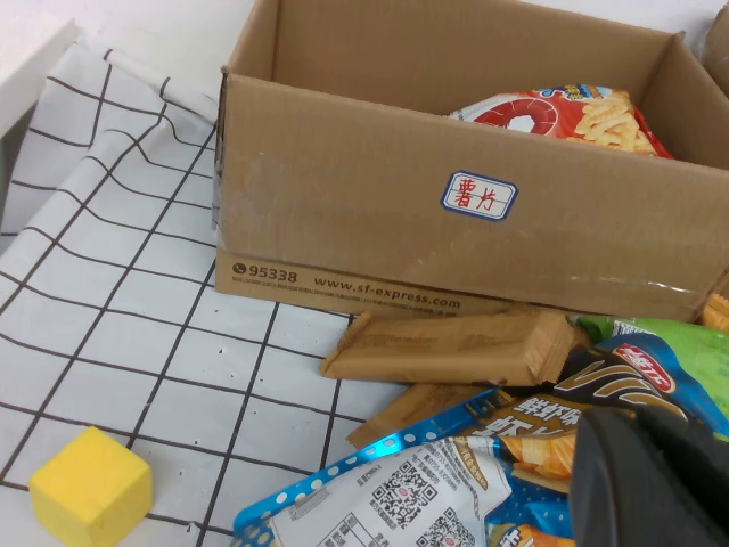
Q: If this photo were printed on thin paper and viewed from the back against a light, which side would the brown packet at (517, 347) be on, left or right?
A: left
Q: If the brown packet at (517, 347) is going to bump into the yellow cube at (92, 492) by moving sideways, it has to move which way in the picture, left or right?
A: left
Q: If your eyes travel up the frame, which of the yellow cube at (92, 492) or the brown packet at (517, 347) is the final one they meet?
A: the brown packet
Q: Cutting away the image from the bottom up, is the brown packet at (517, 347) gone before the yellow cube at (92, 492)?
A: no
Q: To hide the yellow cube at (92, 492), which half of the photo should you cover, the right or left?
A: left
